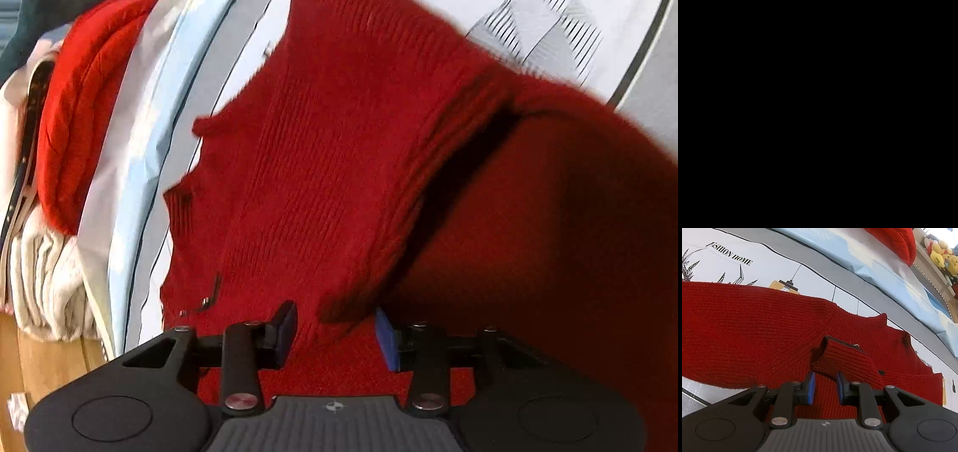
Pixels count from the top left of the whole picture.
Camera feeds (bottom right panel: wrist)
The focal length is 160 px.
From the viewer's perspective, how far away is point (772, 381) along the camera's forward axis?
0.632 feet

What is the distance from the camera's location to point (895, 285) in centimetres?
51.0

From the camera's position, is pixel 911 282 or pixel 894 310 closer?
pixel 894 310

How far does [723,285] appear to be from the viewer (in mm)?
215

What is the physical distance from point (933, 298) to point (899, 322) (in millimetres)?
566

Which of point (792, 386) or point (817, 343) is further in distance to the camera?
point (817, 343)

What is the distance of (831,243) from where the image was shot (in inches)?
16.38

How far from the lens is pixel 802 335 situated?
0.25 metres

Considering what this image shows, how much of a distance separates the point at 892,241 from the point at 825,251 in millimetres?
289

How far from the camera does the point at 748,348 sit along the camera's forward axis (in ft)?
0.65

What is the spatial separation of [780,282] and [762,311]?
8.7 cm

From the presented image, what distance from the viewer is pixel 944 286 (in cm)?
98.4

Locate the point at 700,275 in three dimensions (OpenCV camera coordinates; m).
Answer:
(-0.216, -0.113, 0.204)

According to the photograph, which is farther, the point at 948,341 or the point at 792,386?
the point at 948,341

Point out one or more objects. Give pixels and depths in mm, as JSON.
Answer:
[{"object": "red ribbed sweater", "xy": [736, 327], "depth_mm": 200}]

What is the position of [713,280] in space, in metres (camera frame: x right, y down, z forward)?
(-0.186, -0.101, 0.216)

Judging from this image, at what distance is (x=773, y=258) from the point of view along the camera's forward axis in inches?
11.91

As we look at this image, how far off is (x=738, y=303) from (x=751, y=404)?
19.3 centimetres
